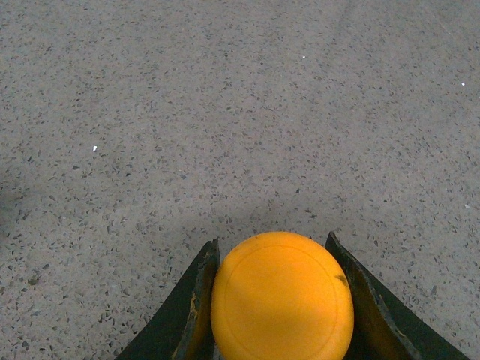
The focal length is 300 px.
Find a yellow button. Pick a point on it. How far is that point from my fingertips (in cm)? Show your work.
Where the fingertips would meet: at (265, 247), depth ≈ 10.2 cm
Yellow button: at (282, 305), depth ≈ 7.3 cm
Ahead = object depth − fingertip depth = 7.3 − 10.2 = -2.9 cm
Right of the fingertips ≈ 0.2 cm
Down from the fingertips ≈ 0.8 cm
Straight-line distance = √(ahead² + right² + down²) = √((-2.9)² + 0.2² + 0.8²) = 3.0 cm
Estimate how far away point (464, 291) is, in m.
0.16
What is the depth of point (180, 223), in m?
0.16
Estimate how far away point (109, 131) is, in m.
0.19
